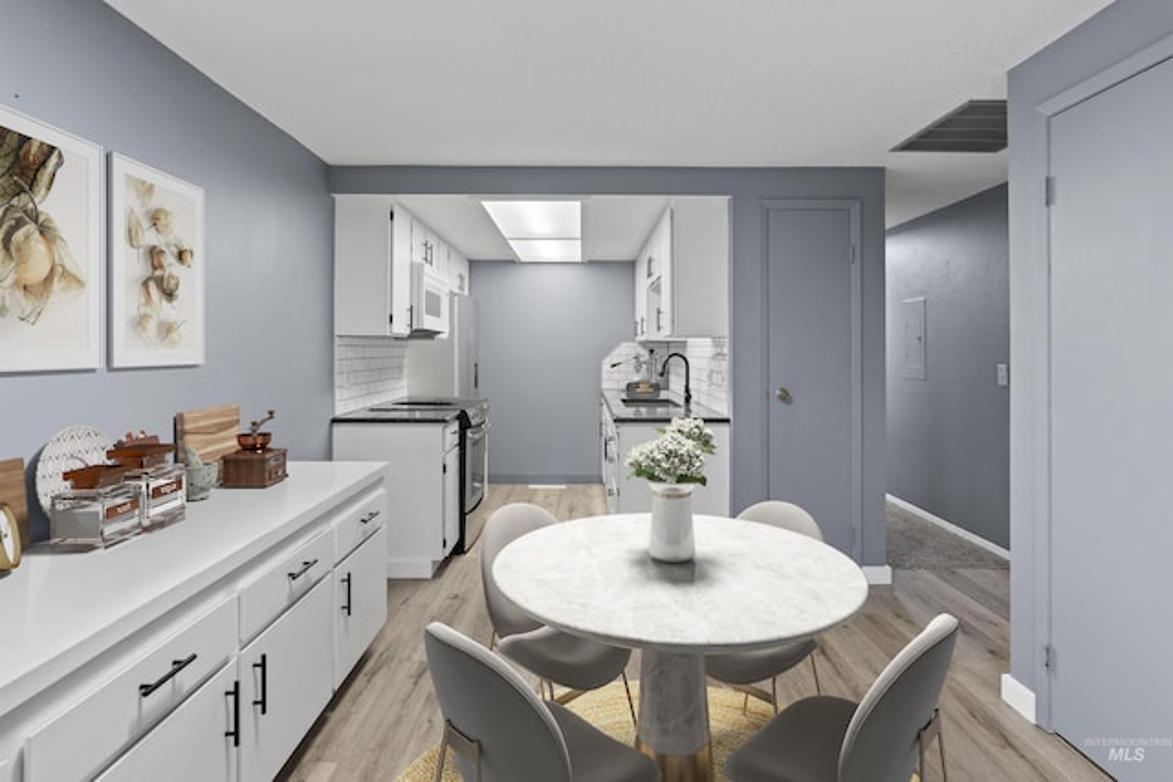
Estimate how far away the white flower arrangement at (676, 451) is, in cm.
183.8
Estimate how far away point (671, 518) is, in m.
1.870
